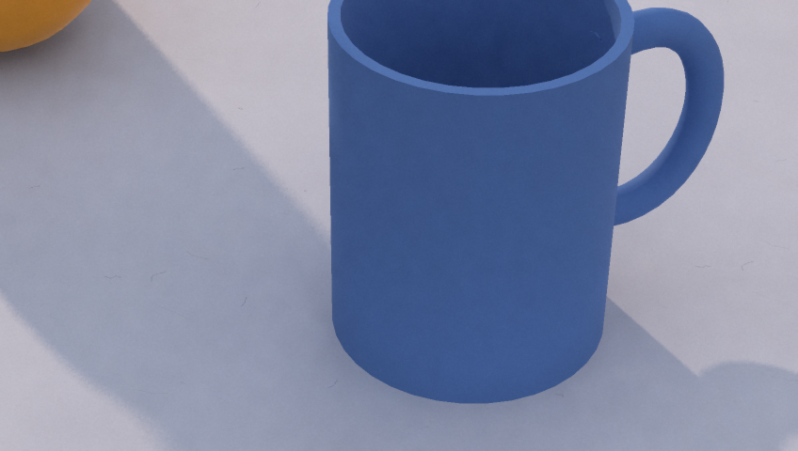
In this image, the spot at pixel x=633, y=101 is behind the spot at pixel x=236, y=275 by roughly 7.3 cm.
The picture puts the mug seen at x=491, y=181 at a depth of 39.6 cm.
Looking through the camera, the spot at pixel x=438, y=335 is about 42.4 cm away.
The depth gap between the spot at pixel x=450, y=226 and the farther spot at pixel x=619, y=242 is 8.5 cm.
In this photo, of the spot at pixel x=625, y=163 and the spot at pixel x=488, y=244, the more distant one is the spot at pixel x=625, y=163.
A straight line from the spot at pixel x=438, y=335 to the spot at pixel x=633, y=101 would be 15.5 cm long.
